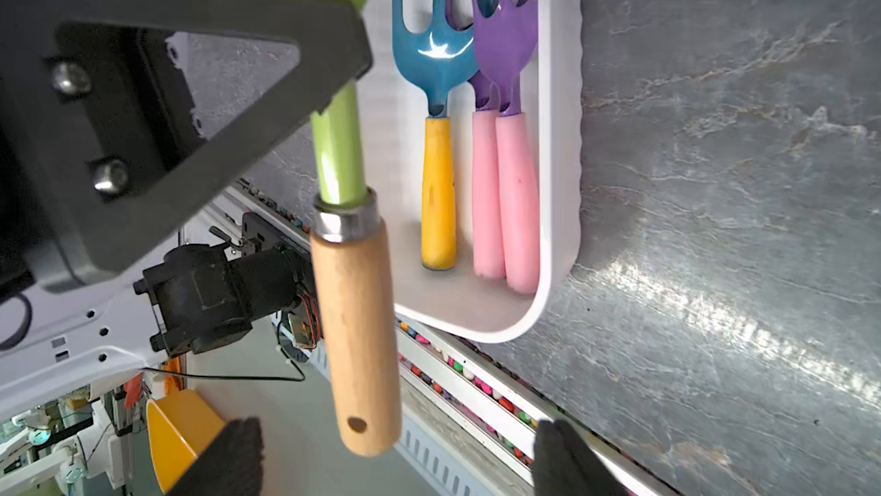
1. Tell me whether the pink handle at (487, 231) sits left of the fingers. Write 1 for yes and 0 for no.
0
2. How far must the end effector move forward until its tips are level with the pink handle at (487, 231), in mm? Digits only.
187
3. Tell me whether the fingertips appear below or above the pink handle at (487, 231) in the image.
below
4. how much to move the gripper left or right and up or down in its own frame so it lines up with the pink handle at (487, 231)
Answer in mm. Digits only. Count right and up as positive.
[58, -65]
